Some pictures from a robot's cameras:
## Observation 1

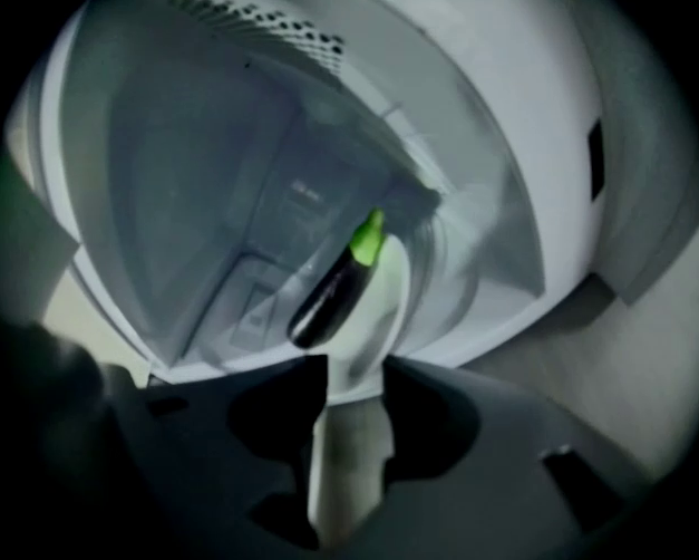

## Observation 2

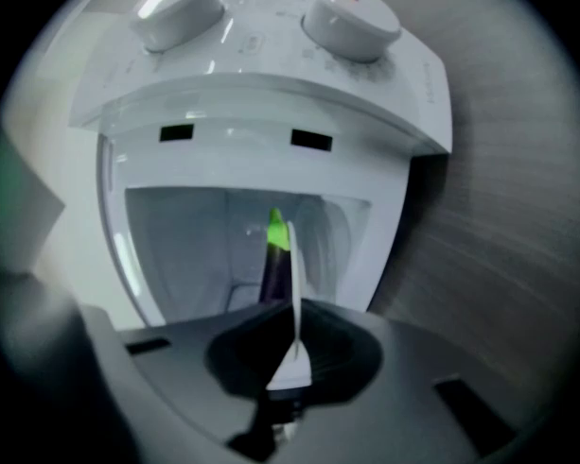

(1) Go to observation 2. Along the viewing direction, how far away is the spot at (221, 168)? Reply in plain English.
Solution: 6.9 cm or so.
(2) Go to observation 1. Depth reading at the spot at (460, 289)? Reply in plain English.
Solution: Its depth is about 8.3 cm.
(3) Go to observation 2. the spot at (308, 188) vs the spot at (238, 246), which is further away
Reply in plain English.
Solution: That's the spot at (238, 246).
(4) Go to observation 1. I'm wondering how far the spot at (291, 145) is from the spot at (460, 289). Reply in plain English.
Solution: About 25.6 cm apart.
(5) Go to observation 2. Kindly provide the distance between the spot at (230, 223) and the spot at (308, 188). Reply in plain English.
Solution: About 27.5 cm.
